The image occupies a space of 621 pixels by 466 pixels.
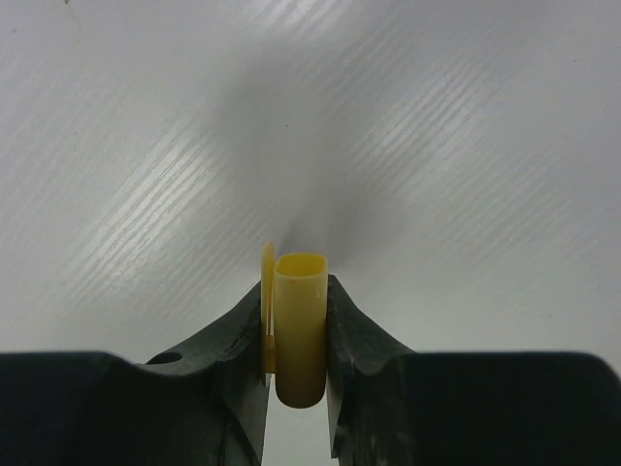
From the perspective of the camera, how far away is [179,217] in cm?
14.7

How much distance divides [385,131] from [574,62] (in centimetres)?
7.1

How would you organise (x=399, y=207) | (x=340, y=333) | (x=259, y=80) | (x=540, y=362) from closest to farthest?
1. (x=540, y=362)
2. (x=340, y=333)
3. (x=259, y=80)
4. (x=399, y=207)

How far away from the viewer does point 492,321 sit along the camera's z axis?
176 millimetres

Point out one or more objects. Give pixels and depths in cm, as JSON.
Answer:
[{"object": "yellow pen cap", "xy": [301, 330], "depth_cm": 10.6}]

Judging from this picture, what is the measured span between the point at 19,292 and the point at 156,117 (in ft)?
0.308

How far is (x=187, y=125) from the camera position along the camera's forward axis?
134 millimetres

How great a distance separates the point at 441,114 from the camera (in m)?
0.138

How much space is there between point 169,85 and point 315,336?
0.095m

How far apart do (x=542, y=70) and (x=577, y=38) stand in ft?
0.047

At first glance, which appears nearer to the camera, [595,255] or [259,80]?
[259,80]

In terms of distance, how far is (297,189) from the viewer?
0.477 ft

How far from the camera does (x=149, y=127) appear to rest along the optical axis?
0.436 ft

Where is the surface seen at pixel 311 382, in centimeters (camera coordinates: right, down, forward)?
(0.0, 4.2, 10.9)

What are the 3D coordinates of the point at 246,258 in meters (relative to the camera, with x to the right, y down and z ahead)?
(-0.026, 0.009, 0.155)

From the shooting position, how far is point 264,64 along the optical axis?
0.128 meters

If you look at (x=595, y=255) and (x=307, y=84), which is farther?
(x=595, y=255)

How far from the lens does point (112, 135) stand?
133 mm
